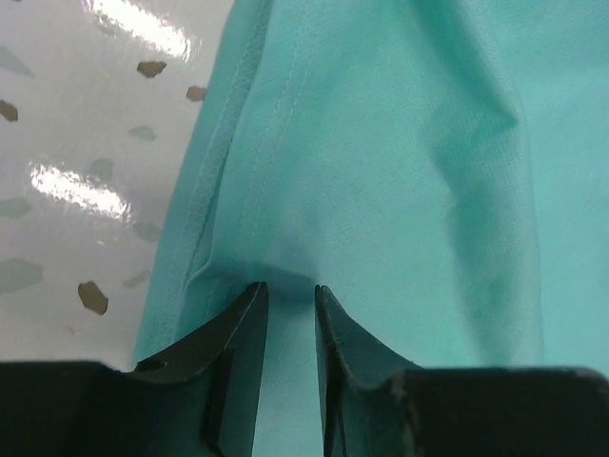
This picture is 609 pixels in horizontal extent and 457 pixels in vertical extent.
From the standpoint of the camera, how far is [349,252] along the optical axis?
15.3 cm

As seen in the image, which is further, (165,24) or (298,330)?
(298,330)

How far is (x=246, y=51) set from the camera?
0.125 metres

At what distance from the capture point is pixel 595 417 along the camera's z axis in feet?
0.100

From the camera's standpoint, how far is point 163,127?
12.5cm

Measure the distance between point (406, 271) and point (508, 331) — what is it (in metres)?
0.054

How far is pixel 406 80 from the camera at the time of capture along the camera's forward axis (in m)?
0.142

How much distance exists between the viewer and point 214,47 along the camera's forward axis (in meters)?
0.123

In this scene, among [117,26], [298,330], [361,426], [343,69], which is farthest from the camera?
[298,330]

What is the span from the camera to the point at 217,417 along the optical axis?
0.229 feet

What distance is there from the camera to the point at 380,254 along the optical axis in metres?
0.157

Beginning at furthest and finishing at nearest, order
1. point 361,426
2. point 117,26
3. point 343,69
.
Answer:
point 343,69 → point 117,26 → point 361,426

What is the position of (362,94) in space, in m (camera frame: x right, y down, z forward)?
(0.019, -0.052, 0.139)

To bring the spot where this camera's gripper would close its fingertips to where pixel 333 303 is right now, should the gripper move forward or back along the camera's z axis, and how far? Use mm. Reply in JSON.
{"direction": "back", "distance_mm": 29}

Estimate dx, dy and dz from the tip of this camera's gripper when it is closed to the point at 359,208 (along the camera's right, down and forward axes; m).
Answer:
(0.028, -0.033, 0.001)

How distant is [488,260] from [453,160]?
4.6 centimetres

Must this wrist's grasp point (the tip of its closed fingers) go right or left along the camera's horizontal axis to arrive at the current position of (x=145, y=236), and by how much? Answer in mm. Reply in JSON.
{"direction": "left", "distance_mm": 51}

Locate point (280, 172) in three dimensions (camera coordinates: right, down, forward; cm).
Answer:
(-1.1, -2.2, 13.6)

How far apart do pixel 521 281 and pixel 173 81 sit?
15.7 centimetres

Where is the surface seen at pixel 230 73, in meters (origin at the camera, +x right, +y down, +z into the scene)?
(-0.027, -0.054, 0.126)

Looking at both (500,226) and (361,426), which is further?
(500,226)

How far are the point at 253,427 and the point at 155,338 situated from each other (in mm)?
53

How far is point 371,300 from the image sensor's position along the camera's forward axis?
16.1 centimetres

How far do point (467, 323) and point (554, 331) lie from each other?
0.059 meters

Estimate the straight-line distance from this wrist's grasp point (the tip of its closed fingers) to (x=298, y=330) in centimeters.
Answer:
1.9

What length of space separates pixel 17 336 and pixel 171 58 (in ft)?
0.363

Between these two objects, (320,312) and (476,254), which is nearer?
(320,312)
